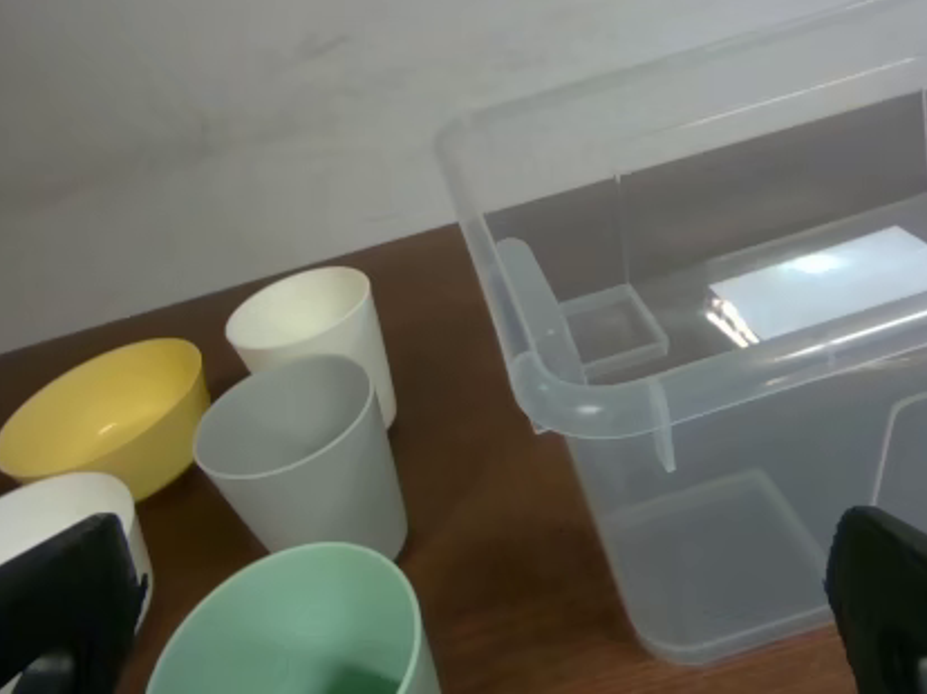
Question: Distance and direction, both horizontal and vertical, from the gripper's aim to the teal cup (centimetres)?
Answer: 5.9 cm left; 12.7 cm down

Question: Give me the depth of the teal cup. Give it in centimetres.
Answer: 23.3 cm

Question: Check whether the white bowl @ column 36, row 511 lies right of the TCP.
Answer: nope

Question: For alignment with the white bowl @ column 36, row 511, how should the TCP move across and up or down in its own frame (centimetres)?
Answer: 22.4 cm left; 18.1 cm down

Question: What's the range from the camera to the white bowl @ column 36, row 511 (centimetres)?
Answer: 35.6 cm

